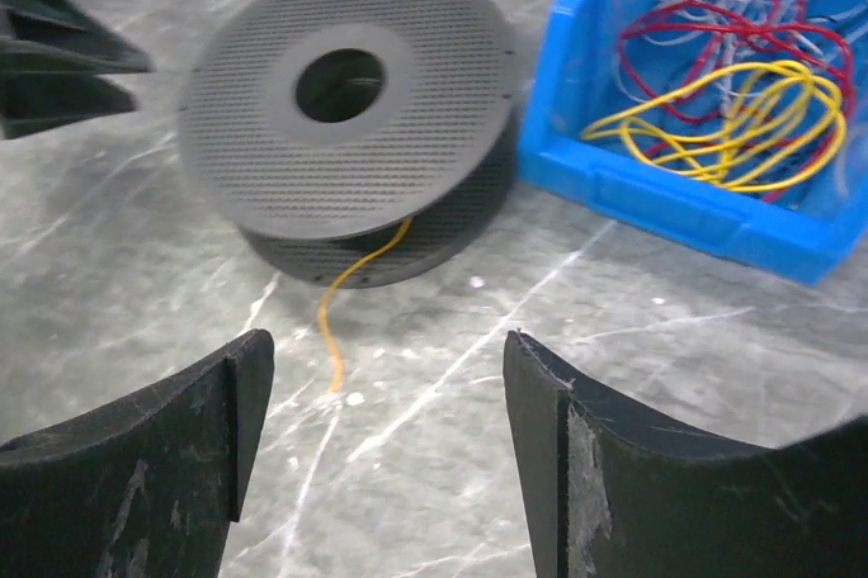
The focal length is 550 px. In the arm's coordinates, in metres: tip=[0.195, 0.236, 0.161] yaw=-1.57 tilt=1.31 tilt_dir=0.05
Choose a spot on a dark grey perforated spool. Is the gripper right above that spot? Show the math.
Dark grey perforated spool: at (310, 179)
Going straight down, the gripper lands at: (457, 436)
Offset right in the picture ≈ -0.064 m
Offset up in the picture ≈ 0.121 m
Picture right, in the arm's axes = (cos(yaw), sin(yaw)) = (cos(-1.57), sin(-1.57)) = (0.001, -1.000)
Picture up, in the arm's axes = (-sin(yaw), cos(yaw)) = (1.000, 0.001)
Move = offset right × picture right + offset up × picture up = -0.064 × (0.001, -1.000) + 0.121 × (1.000, 0.001) = (0.121, 0.064) m
New position = tip + move = (0.195, 0.236) + (0.121, 0.064) = (0.316, 0.300) m
Distance to move = √(0.121² + 0.064²) = 0.137 m
Lined up (within 0.02 m)? 0.137 ≥ 0.02, so no
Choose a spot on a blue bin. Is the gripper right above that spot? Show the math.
Blue bin: at (796, 238)
Going straight down, the gripper lands at: (457, 436)
Offset right in the picture ≈ 0.157 m
Offset up in the picture ≈ 0.069 m
Picture right, in the arm's axes = (cos(yaw), sin(yaw)) = (cos(-1.57), sin(-1.57)) = (0.001, -1.000)
Picture up, in the arm's axes = (-sin(yaw), cos(yaw)) = (1.000, 0.001)
Move = offset right × picture right + offset up × picture up = 0.157 × (0.001, -1.000) + 0.069 × (1.000, 0.001) = (0.069, -0.157) m
New position = tip + move = (0.195, 0.236) + (0.069, -0.157) = (0.264, 0.079) m
Distance to move = √(0.069² + (-0.157)²) = 0.171 m
Lined up (within 0.02 m)? 0.171 ≥ 0.02, so no
